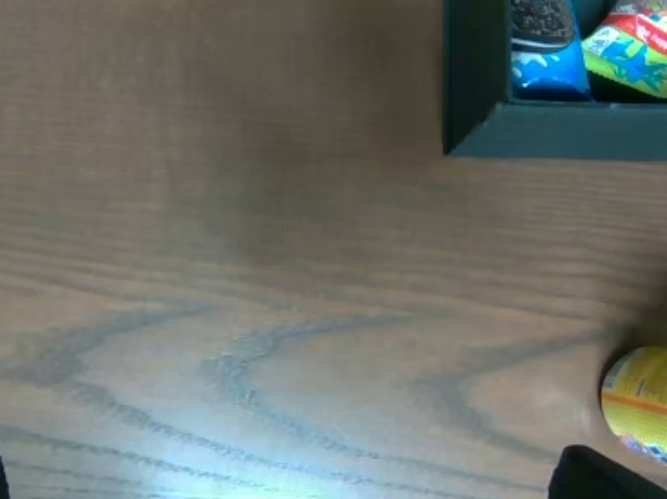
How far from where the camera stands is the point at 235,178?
31.2cm

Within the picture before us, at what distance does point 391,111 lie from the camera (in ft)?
1.062

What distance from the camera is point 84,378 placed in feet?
0.964

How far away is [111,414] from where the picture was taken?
0.293m

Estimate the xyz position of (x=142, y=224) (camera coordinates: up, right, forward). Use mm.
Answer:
(13, -102, 305)

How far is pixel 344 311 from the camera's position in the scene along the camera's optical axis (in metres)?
0.310

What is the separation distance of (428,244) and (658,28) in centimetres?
14.5

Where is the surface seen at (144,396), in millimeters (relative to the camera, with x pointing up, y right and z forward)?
(-76, -98, 296)

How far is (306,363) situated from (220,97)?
15.0cm

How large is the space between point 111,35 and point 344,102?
133 millimetres

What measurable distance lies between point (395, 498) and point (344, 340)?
84 mm

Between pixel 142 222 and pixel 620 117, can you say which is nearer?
pixel 620 117

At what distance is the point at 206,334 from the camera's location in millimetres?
302

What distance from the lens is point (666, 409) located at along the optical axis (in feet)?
0.844

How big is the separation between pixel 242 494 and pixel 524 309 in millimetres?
174

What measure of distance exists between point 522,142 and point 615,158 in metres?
0.061

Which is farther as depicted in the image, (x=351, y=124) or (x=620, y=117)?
(x=351, y=124)

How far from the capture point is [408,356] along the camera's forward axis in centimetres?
31.0

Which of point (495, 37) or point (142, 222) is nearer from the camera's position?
point (495, 37)

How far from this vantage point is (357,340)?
309mm

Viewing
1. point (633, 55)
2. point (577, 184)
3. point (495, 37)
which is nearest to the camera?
point (495, 37)

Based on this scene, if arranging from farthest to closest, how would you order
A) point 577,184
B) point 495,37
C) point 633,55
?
point 577,184, point 633,55, point 495,37

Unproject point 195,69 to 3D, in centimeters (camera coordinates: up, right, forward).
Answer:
(9.8, -7.5, 31.7)
